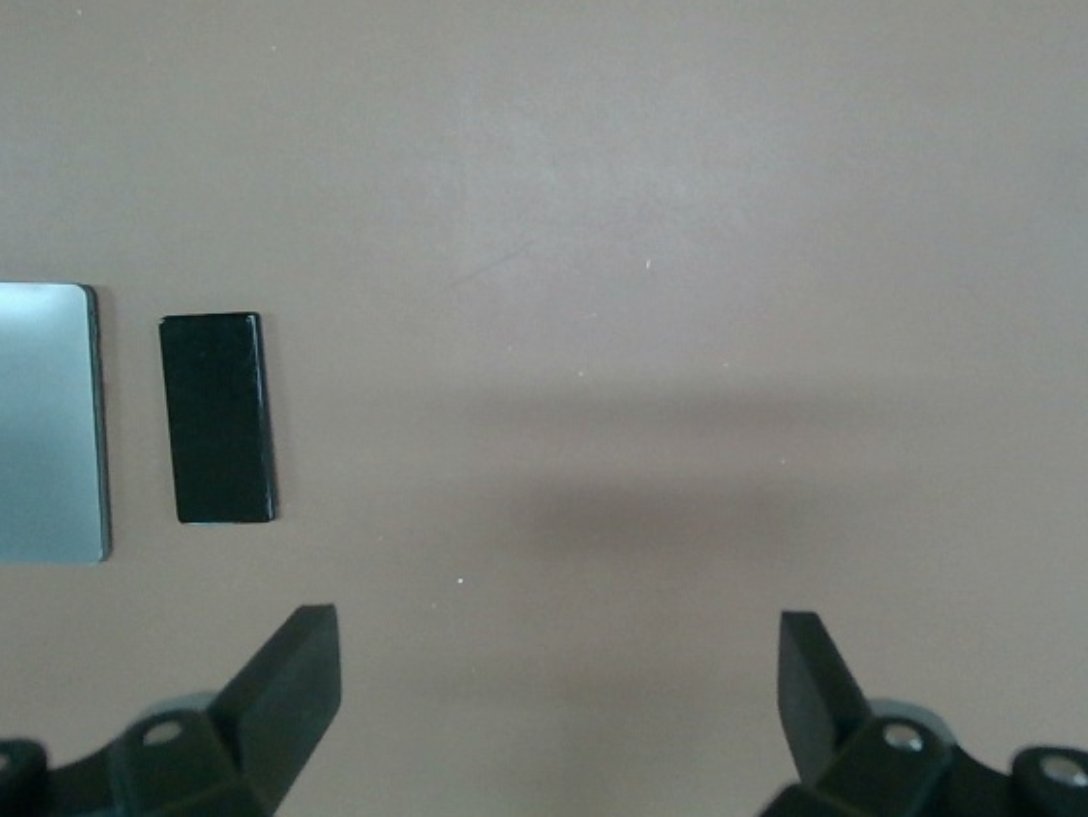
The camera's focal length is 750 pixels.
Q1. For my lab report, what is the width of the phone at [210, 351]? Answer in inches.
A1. 3.0

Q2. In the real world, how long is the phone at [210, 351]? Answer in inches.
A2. 6.1

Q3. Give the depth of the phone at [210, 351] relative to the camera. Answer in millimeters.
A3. 546

